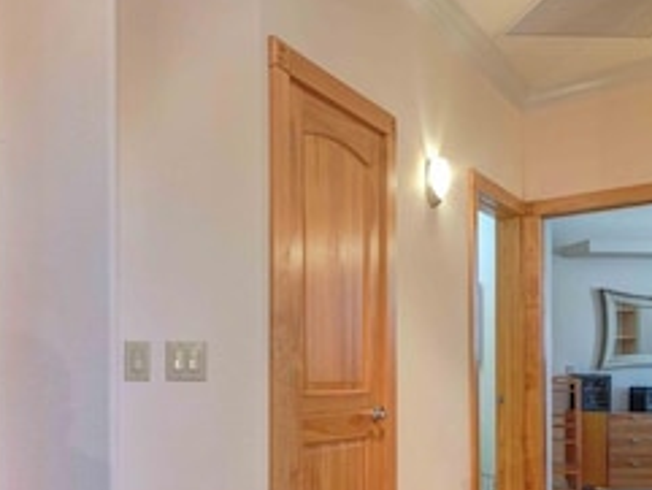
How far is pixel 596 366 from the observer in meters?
7.14

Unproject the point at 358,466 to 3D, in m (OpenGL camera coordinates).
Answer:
(0.11, -0.81, -2.55)

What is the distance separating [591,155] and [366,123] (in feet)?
6.88

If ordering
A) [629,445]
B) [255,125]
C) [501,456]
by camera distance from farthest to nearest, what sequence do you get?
[629,445], [501,456], [255,125]

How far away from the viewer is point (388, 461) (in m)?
2.73

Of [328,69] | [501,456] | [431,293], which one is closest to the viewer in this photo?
[328,69]

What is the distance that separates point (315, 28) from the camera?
2.63 metres

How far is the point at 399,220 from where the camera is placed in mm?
3024

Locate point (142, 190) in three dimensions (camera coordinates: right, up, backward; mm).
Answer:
(-562, 162, -2097)

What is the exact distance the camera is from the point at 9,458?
1431 millimetres

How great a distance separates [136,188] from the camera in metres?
2.09

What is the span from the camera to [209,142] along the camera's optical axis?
217 cm

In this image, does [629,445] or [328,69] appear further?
[629,445]

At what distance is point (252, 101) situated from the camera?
223 cm

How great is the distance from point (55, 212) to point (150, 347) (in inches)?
23.5

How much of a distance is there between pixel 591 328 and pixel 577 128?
323cm

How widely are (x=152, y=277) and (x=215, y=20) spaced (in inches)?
31.7

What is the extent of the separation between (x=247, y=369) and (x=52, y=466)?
74 centimetres

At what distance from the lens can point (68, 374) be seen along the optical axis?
59.2 inches

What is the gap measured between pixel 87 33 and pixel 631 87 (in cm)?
353

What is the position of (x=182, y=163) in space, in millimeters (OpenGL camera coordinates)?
(-446, 240, -2145)

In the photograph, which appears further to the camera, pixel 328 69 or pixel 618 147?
pixel 618 147

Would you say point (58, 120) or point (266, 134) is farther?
point (266, 134)
